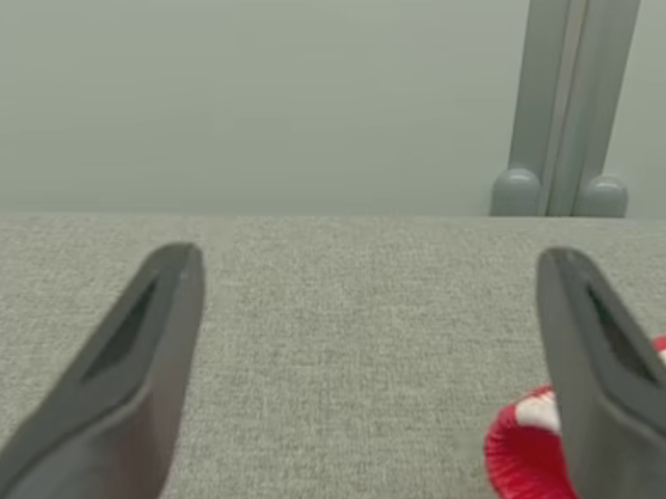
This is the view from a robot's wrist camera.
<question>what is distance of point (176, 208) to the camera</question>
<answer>69.8 cm</answer>
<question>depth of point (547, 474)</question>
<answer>17.8 cm</answer>
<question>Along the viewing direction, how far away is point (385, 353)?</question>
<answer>27.4 cm</answer>
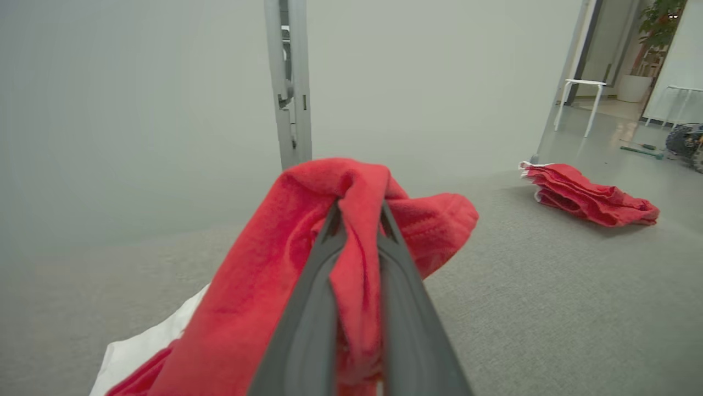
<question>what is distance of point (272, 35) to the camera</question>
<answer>56.0 cm</answer>
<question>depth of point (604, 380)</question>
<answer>20.1 cm</answer>
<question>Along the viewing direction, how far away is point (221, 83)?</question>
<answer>56.1 cm</answer>
